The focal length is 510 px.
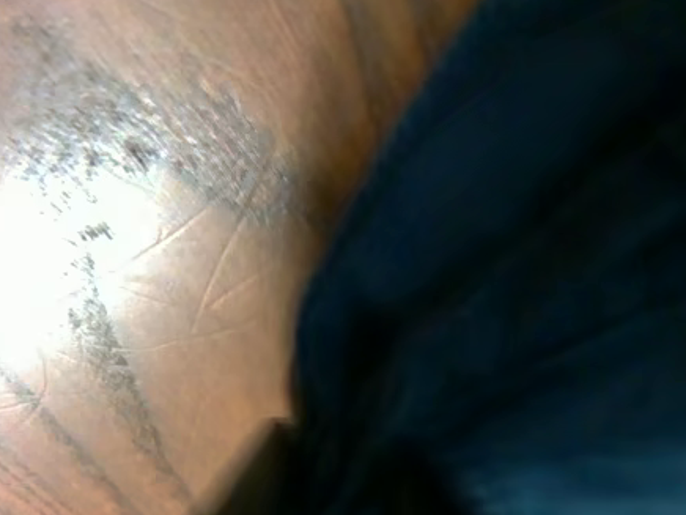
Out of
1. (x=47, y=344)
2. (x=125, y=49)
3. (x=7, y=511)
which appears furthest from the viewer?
(x=7, y=511)

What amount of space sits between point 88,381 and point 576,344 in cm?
8.9

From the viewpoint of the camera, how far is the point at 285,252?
8.3cm

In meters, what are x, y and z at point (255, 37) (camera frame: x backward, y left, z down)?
(-0.068, 0.012, -0.029)

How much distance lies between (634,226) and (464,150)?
30 millimetres

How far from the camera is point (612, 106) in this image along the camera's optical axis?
0.073 metres

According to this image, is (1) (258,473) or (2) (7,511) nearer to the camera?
(1) (258,473)

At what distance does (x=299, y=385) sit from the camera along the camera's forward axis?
96mm

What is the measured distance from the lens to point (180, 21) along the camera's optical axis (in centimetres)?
6.7

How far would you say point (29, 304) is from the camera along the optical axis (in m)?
0.086

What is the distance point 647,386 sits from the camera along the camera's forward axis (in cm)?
9.3

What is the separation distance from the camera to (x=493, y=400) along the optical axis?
0.093m

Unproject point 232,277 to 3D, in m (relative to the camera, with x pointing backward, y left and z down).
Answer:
(-0.085, 0.019, 0.003)

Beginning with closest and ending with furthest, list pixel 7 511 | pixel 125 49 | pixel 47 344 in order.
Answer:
pixel 125 49 → pixel 47 344 → pixel 7 511

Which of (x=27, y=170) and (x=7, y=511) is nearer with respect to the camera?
(x=27, y=170)

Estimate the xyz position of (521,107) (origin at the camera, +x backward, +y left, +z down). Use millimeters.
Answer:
(-73, -25, -21)

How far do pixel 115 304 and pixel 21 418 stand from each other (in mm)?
36

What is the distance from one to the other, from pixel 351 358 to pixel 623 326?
47 millimetres

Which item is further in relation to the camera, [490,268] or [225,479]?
[225,479]

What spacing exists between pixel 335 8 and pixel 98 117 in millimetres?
37

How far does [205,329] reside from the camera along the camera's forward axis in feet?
0.296

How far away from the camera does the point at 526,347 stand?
8.9cm
